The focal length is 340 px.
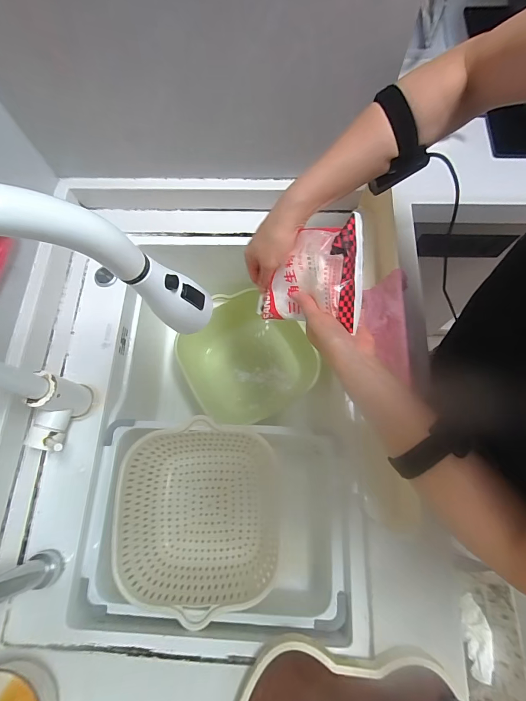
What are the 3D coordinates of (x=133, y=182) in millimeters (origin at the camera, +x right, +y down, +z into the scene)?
(-216, -279, 571)

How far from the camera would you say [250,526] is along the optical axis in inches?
21.57

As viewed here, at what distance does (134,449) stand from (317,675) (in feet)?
1.152

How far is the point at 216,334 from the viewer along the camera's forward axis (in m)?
0.751

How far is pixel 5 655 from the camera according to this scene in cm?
40.6

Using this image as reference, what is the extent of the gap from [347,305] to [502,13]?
2.984 ft

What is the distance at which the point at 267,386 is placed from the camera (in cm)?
70.1

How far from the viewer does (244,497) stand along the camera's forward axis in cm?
56.2

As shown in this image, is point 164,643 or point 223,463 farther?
point 223,463

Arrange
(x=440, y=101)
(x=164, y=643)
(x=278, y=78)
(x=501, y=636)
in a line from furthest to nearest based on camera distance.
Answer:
(x=501, y=636), (x=278, y=78), (x=164, y=643), (x=440, y=101)

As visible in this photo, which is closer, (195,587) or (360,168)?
(360,168)

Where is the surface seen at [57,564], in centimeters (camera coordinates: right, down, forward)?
(-26.7, 27.8, 44.5)

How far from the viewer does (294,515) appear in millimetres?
547

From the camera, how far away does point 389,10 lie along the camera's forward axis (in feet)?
1.224

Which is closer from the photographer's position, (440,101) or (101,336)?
(440,101)

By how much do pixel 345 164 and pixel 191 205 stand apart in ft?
1.062

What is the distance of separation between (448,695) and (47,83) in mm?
892

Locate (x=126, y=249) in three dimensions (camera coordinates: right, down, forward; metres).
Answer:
(-0.095, -0.071, 0.239)

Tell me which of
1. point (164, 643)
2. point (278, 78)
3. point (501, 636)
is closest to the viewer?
point (164, 643)

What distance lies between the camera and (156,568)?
50.8cm

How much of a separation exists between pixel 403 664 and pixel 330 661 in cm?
8.2

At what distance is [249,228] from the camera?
2.080ft

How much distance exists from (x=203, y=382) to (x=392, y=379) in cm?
45.4
